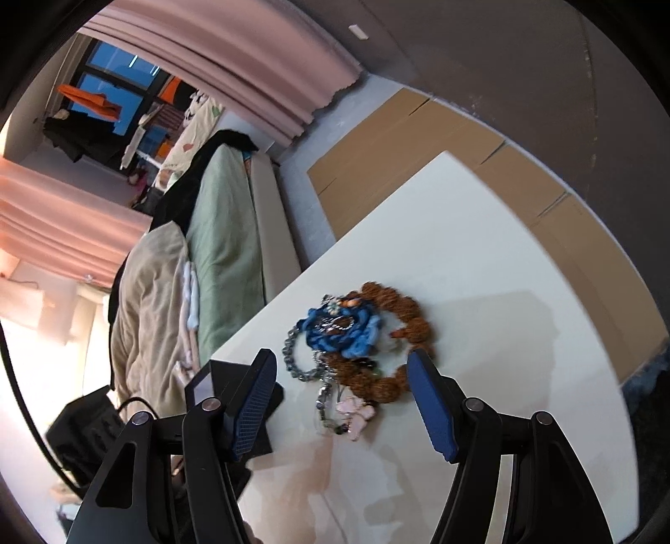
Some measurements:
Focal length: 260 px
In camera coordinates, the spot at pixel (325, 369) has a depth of 224mm.
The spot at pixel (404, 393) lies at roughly 172mm from the camera.
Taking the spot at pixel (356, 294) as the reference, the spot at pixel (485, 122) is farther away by 413mm.
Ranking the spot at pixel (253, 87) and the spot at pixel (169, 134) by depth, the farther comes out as the spot at pixel (169, 134).
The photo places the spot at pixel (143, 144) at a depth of 1447mm.
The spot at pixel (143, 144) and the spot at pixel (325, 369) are 2415mm apart.
